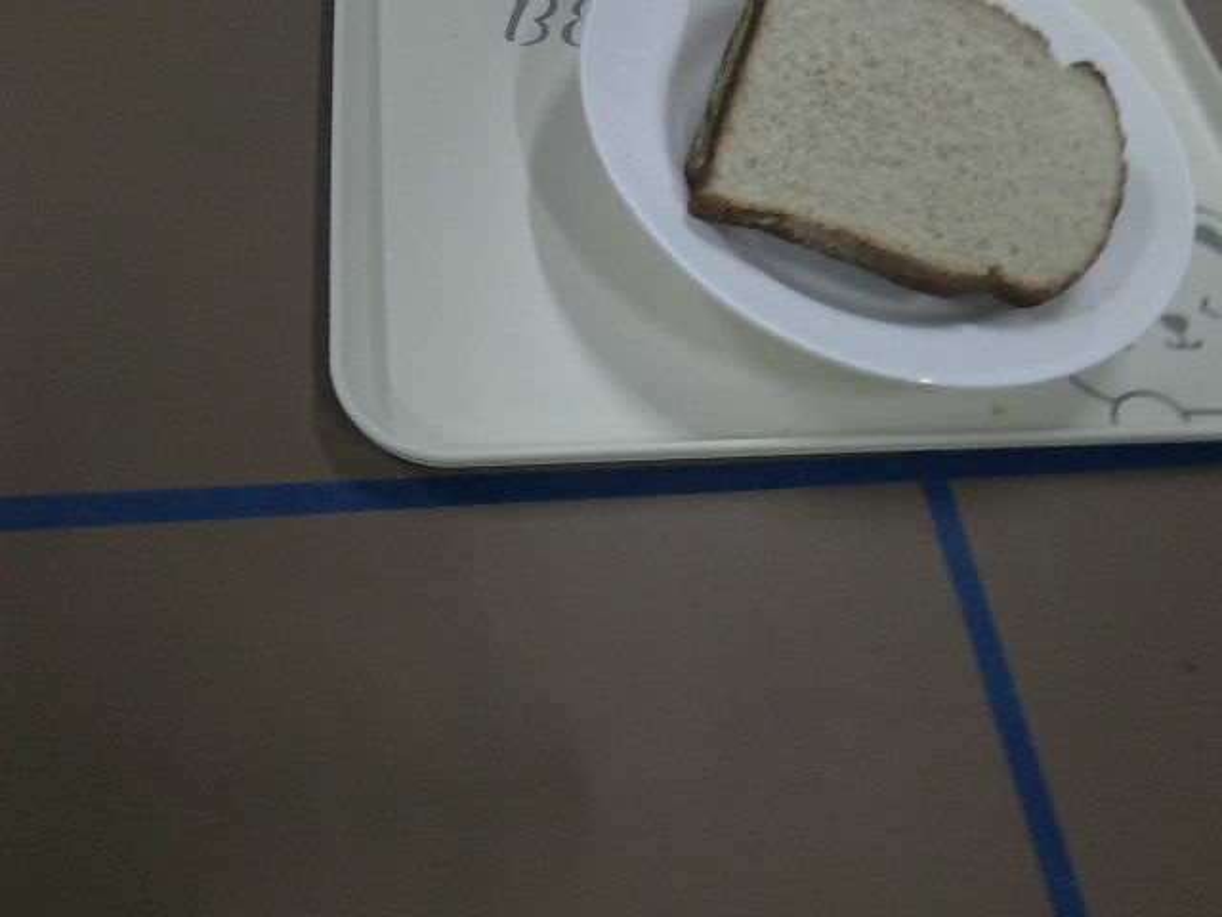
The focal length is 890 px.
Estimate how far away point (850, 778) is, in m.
0.25
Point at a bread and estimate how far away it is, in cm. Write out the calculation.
Pixel: (909, 138)
Opposite edges: (721, 69), (1122, 202)
Span in the image = √((1122 − 721)² + (202 − 69)²) = 422 px
Physical span ≈ 14.1 cm
Depth = focal length × physical span / span in the image = 890 × 14.1 / 422 = 29.7 cm
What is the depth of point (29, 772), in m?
0.22
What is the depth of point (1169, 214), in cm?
31.7
